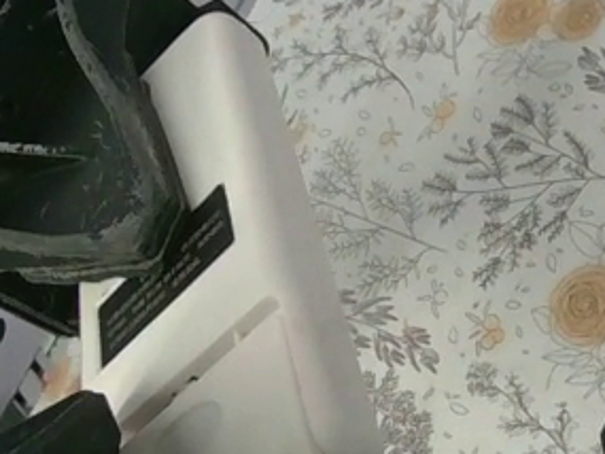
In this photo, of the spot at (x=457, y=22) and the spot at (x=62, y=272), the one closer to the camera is the spot at (x=62, y=272).
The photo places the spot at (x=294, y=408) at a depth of 12.2 cm.
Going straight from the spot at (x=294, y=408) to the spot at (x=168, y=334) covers 3.7 cm.
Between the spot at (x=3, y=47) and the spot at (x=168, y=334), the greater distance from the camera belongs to the spot at (x=3, y=47).
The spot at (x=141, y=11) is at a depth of 25.4 cm.
